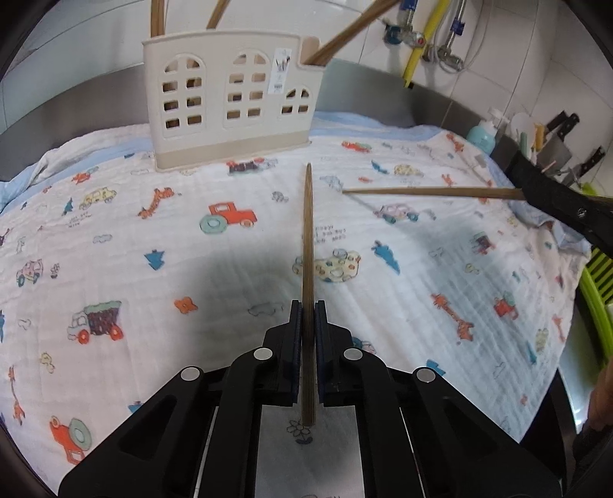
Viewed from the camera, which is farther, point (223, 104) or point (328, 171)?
point (328, 171)

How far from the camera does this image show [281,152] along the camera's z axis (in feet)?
0.849

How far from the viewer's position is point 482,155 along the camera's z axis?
374mm

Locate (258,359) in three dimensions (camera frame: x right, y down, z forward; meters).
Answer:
(-0.018, 0.039, 0.075)

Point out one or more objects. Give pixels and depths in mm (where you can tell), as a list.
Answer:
- beige utensil holder (229,100): 185 mm
- green rack (595,283)
- wooden chopstick (307,238): 176 mm

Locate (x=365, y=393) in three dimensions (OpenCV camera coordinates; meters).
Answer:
(0.017, 0.044, 0.061)

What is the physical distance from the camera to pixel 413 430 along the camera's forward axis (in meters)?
0.052

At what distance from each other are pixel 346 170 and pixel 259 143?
103mm

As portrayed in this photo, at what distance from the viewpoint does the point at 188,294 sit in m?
0.134

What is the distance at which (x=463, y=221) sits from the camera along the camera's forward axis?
251mm

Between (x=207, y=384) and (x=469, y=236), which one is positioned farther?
(x=469, y=236)

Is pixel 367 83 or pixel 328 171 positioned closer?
pixel 328 171

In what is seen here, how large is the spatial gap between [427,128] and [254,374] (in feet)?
1.819

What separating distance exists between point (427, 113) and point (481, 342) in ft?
1.743

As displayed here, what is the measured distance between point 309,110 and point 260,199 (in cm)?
13.7

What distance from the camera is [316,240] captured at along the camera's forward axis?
18.2cm

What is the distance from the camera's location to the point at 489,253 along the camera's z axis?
0.732 ft

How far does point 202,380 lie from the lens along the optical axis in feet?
0.208
